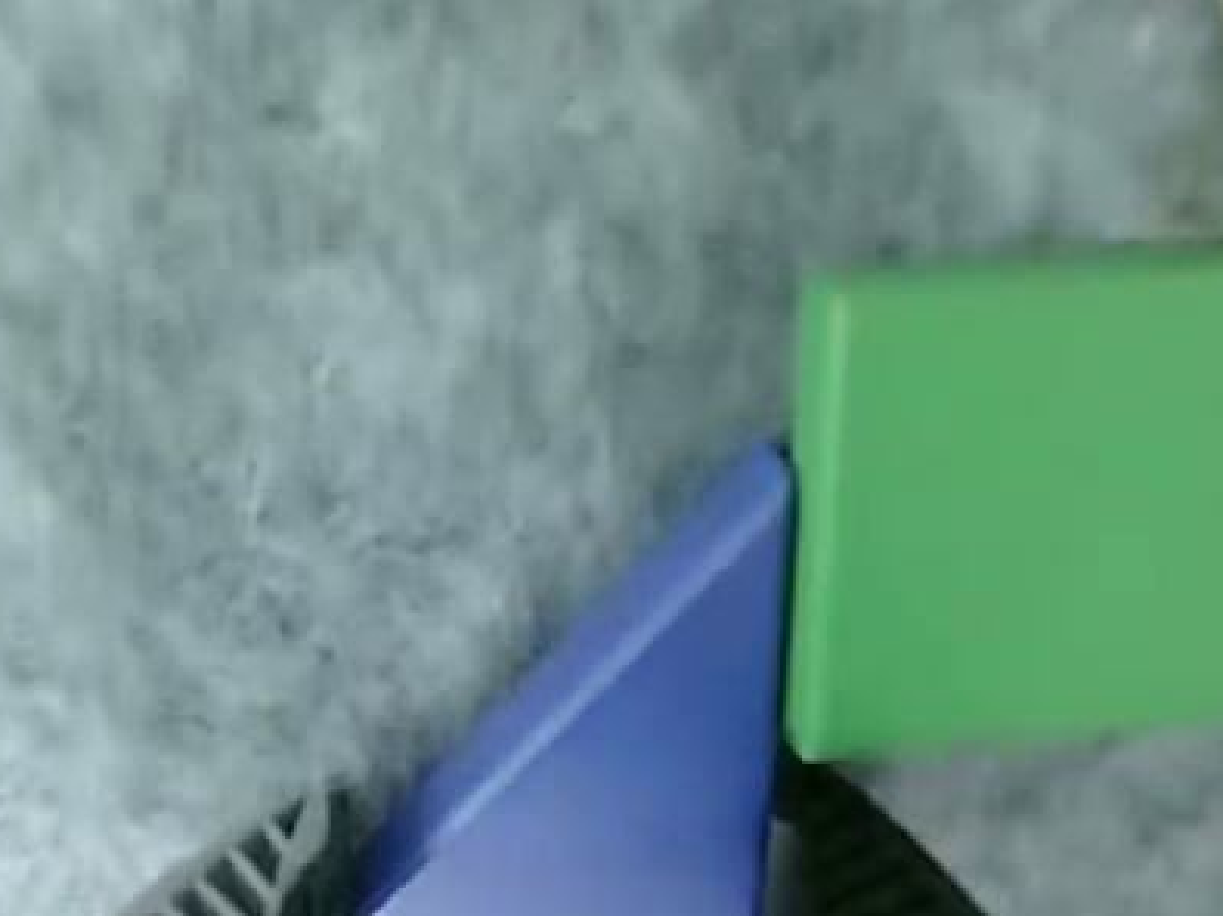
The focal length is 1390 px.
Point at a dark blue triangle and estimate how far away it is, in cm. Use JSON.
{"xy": [599, 861], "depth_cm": 11.3}
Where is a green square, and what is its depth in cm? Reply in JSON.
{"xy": [1048, 502], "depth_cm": 10.0}
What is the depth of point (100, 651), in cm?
11.3
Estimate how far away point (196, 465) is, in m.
0.107
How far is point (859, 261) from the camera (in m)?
0.101
